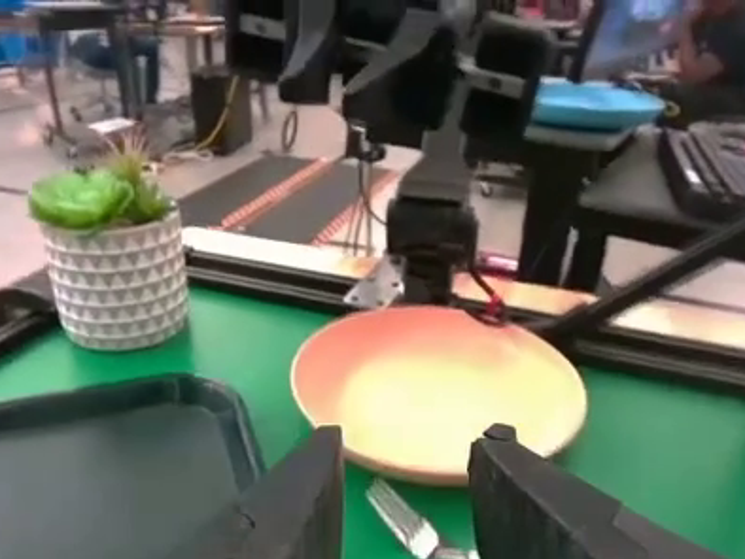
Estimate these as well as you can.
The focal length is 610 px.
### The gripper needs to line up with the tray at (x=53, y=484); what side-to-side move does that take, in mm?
left 239

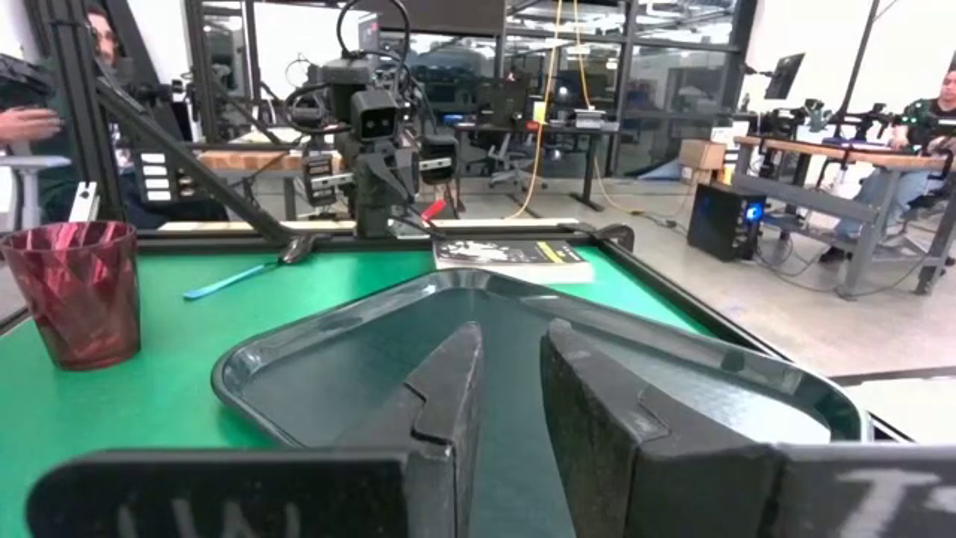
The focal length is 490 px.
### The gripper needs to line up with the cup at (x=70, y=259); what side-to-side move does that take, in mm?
left 329

